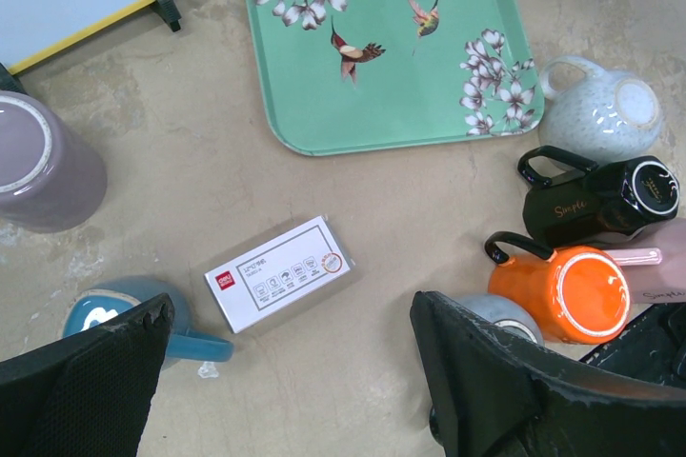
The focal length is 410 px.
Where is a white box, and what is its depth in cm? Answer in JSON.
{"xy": [264, 280], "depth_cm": 33.8}
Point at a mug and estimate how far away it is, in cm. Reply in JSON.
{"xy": [11, 164], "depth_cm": 27.2}
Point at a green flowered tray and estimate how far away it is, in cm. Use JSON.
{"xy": [393, 73], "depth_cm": 43.5}
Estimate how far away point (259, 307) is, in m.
0.334
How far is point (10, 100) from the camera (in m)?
0.278
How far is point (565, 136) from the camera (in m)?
0.414
